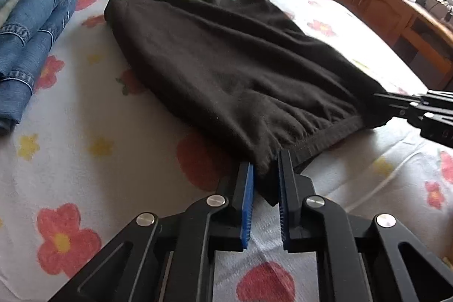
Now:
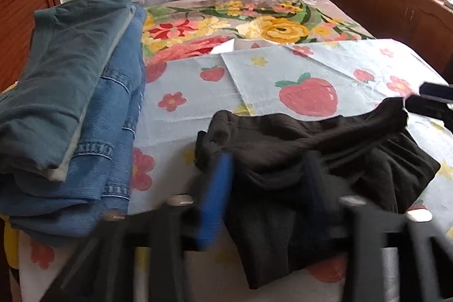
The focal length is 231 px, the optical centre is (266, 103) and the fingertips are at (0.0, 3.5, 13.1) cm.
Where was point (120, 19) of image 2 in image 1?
out of view
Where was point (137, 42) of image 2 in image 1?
out of view
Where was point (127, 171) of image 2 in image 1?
[36, 64]
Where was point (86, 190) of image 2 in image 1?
out of view
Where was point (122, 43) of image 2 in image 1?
out of view
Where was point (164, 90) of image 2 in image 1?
[90, 13]
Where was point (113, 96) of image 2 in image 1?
out of view
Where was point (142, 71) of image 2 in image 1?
out of view
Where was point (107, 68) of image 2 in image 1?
out of view
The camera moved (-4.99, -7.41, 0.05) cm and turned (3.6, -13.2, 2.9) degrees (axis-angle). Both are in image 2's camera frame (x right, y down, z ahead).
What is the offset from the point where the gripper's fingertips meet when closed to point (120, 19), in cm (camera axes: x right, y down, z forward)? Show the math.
Same point in image 1: out of view, so can't triangulate
Depth ≈ 18.8 cm
Right of the camera ≈ -14.7 cm
Down from the camera ≈ -8.5 cm
From the fingertips = (right, down, depth) − fingertips = (-14.7, -8.5, 18.8) − (0.0, 3.5, 13.1) = (-14.7, -12.0, 5.7) cm
Between the fingers? no
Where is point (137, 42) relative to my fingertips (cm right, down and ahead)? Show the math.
Same point in image 1: out of view, so can't triangulate
Depth ≈ 22.7 cm
Right of the camera ≈ -14.6 cm
Down from the camera ≈ -6.9 cm
From the fingertips = (right, down, depth) − fingertips = (-14.6, -6.9, 22.7) − (0.0, 3.5, 13.1) = (-14.6, -10.4, 9.6) cm
Between the fingers? no
